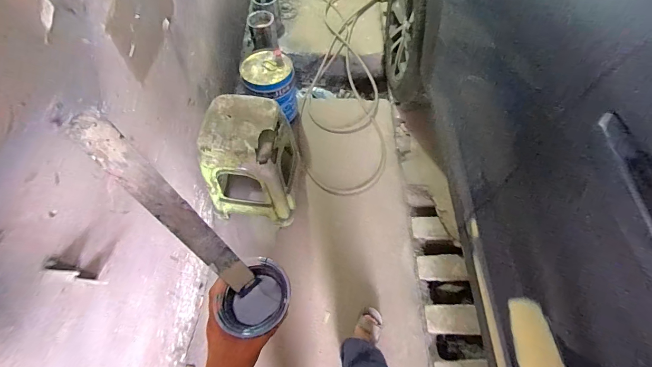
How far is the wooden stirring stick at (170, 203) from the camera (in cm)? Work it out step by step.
Opposite edges: (76, 114), (249, 286)
Actual size ≈ 26.6 cm
Size in pixels = √((249 - 76)² + (286 - 114)²) = 244 px
Focal length ≈ 320 px
Depth = focal length · actual size / size in pixels = 320 · 26.6 / 244 = 34.9 cm
